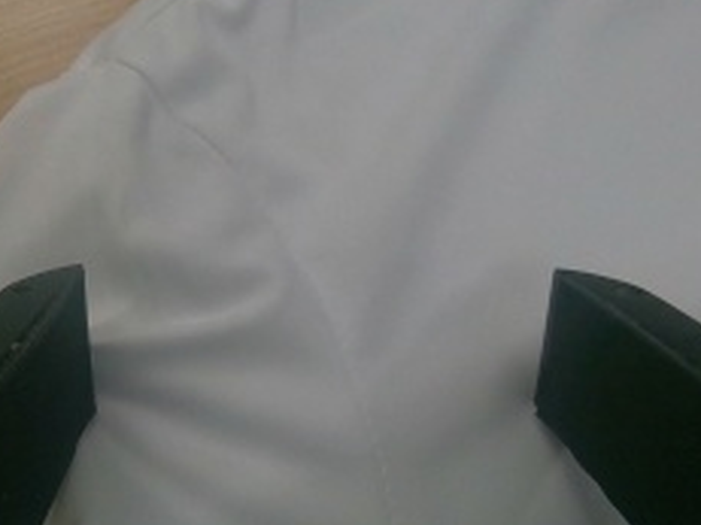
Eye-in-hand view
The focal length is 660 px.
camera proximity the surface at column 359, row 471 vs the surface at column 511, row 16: the surface at column 359, row 471
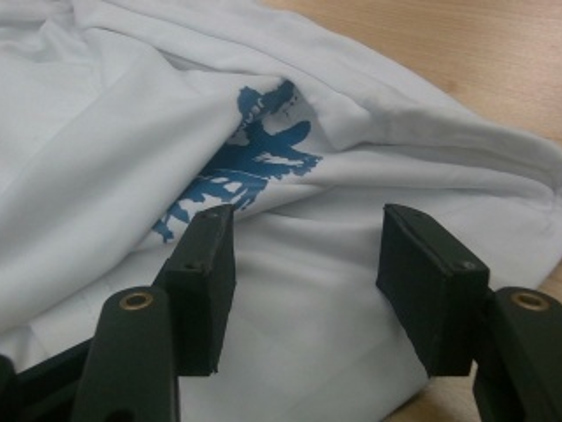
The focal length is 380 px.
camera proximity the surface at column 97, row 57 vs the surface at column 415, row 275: the surface at column 415, row 275
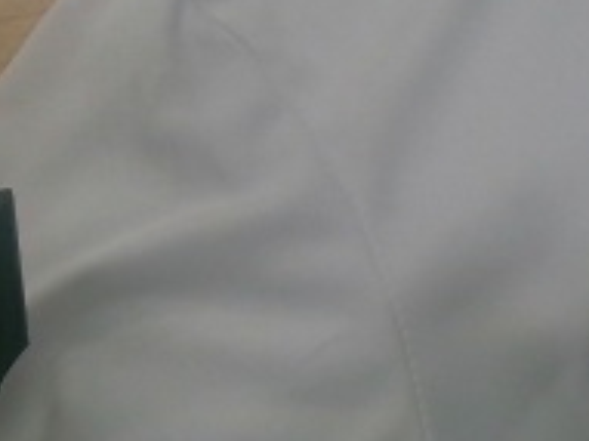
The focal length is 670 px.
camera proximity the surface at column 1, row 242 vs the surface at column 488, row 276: the surface at column 1, row 242
